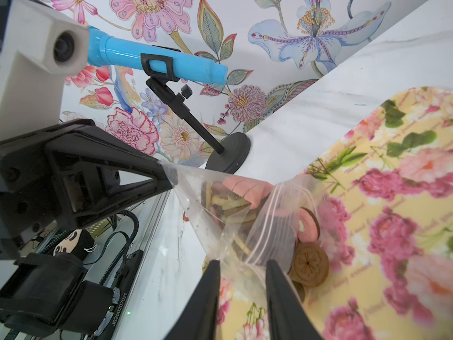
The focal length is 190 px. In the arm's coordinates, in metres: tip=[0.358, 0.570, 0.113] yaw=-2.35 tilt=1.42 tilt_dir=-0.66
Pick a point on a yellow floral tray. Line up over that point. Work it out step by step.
Yellow floral tray: pixel (421, 175)
Going straight down, the gripper lands at: (317, 324)
Gap right in the picture: about 0.110 m
Gap up in the picture: about 0.069 m
Picture right, in the arm's axes = (cos(yaw), sin(yaw)) = (cos(-2.35), sin(-2.35)) = (-0.703, -0.711)
Picture up, in the arm's axes = (-sin(yaw), cos(yaw)) = (0.711, -0.703)
Move = gap right * picture right + gap up * picture up = 0.110 * (-0.703, -0.711) + 0.069 * (0.711, -0.703) = (-0.028, -0.127) m
Goal = tip + move = (0.358, 0.570) + (-0.028, -0.127) = (0.330, 0.443) m
Length of the move = sqrt((-0.028)^2 + (-0.127)^2) = 0.130 m
Already lined up (within 0.02 m)? 0.130 >= 0.02, so no
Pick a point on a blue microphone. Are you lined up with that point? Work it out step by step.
Blue microphone: pixel (110, 50)
Going straight down, the gripper lands at: (317, 324)
Gap right in the picture: about -0.117 m
Gap up in the picture: about 0.255 m
Picture right, in the arm's axes = (cos(yaw), sin(yaw)) = (cos(-2.35), sin(-2.35)) = (-0.703, -0.711)
Picture up, in the arm's axes = (-sin(yaw), cos(yaw)) = (0.711, -0.703)
Move = gap right * picture right + gap up * picture up = -0.117 * (-0.703, -0.711) + 0.255 * (0.711, -0.703) = (0.264, -0.096) m
Goal = tip + move = (0.358, 0.570) + (0.264, -0.096) = (0.622, 0.474) m
Length of the move = sqrt(0.264^2 + (-0.096)^2) = 0.281 m
Lined up (within 0.02 m)? 0.281 >= 0.02, so no
